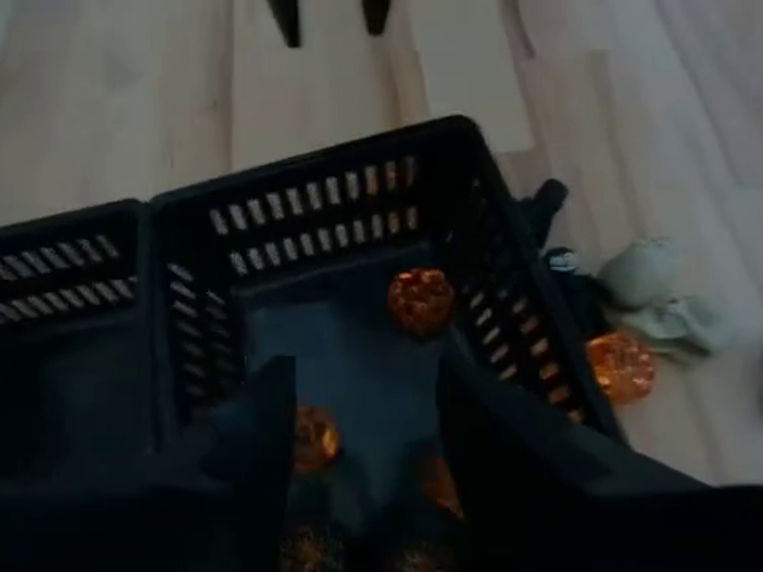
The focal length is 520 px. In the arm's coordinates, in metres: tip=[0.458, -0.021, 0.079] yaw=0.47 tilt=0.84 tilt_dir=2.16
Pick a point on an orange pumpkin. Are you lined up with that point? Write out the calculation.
Orange pumpkin: at (310, 437)
Going straight down, the gripper lands at: (373, 446)
Gap right in the image: about -0.021 m
Gap up in the image: about 0.002 m
Image right, in the arm's axes = (cos(yaw), sin(yaw)) = (cos(0.47), sin(0.47)) = (0.892, 0.453)
Image up, in the arm's axes = (-sin(yaw), cos(yaw)) = (-0.453, 0.892)
Move = gap right * image right + gap up * image up = -0.021 * (0.892, 0.453) + 0.002 * (-0.453, 0.892) = (-0.020, -0.008) m
Goal = tip + move = (0.458, -0.021) + (-0.020, -0.008) = (0.438, -0.029) m
Distance to move = sqrt((-0.020)^2 + (-0.008)^2) = 0.022 m
Lined up (within 0.02 m)? 0.022 >= 0.02, so no
